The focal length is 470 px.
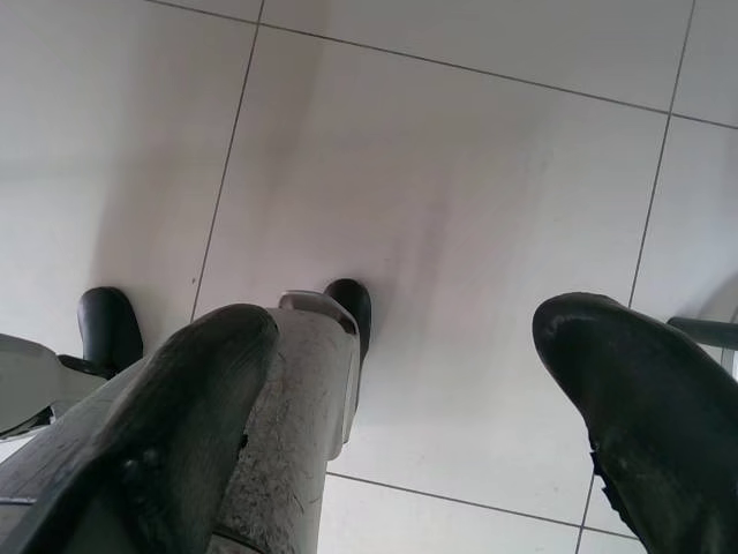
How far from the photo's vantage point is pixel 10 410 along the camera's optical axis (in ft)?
1.237

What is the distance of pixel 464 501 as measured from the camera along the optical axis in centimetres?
58.4

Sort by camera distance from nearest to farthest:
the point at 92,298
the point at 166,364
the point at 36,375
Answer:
the point at 166,364, the point at 36,375, the point at 92,298

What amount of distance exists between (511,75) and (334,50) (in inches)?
8.68

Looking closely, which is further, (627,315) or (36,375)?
(36,375)

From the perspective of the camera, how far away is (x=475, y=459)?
0.580 meters

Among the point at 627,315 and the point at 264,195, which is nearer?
the point at 627,315

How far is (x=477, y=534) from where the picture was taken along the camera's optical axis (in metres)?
0.580

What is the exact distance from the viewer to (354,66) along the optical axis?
574 millimetres

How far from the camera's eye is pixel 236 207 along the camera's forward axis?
570mm

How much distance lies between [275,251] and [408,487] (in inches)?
13.33

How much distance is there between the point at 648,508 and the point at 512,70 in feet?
1.936

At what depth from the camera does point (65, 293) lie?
0.569 m

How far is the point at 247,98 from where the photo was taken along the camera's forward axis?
0.577m

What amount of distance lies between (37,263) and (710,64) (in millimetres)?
867

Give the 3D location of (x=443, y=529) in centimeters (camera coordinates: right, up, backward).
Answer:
(9.3, -32.6, -58.1)

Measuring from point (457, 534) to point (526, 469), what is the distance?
0.395 feet

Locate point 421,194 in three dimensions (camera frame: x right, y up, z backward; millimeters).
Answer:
(64, 94, -573)

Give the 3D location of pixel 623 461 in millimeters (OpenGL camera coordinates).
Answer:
(40, -30, -73)

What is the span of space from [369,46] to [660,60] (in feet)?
1.174

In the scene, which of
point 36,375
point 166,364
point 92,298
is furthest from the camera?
point 92,298

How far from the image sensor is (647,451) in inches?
2.67

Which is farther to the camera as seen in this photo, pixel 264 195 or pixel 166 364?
pixel 264 195
